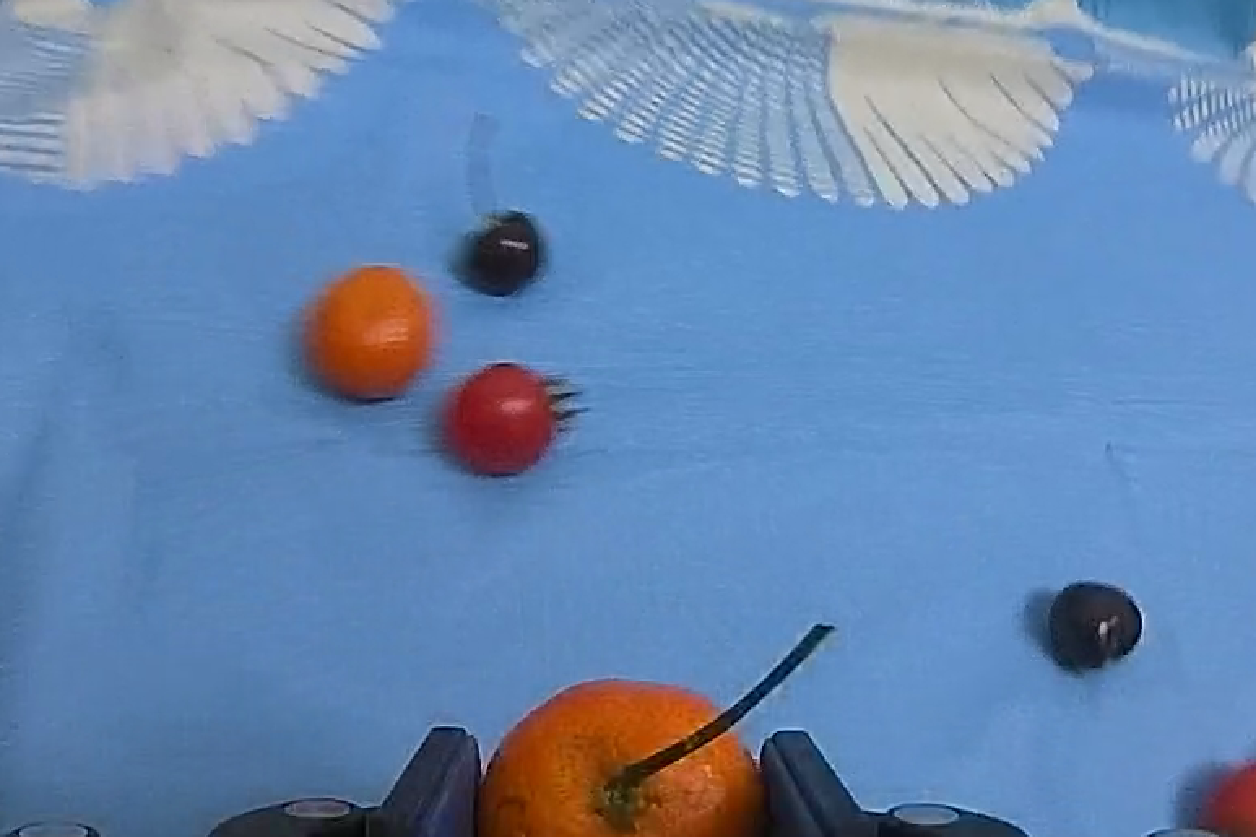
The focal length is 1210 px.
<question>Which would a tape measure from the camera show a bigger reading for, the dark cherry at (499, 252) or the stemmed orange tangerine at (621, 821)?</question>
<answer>the dark cherry</answer>
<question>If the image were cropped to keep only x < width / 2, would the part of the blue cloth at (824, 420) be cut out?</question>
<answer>yes</answer>
